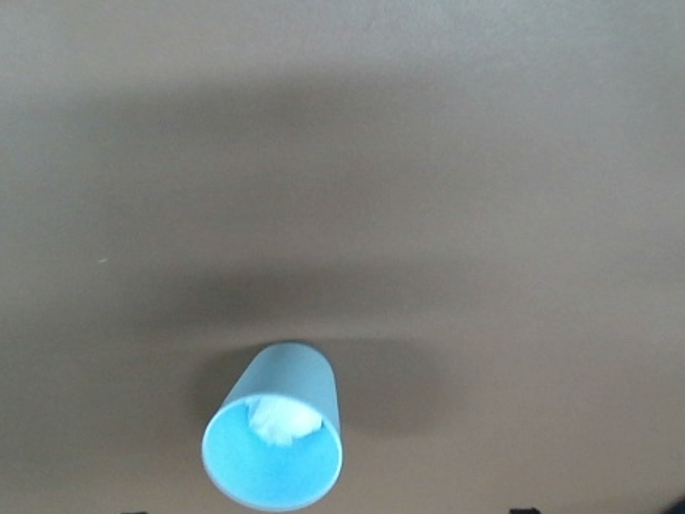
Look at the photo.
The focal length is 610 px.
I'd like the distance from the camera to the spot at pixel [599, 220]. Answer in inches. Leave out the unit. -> 13.8
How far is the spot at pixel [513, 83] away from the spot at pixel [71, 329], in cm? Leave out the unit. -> 31.3
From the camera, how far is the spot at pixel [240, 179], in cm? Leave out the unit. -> 36.1
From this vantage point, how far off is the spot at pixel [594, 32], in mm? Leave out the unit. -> 320
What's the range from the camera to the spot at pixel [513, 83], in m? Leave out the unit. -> 0.332
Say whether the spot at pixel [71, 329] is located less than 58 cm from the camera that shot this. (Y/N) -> Y
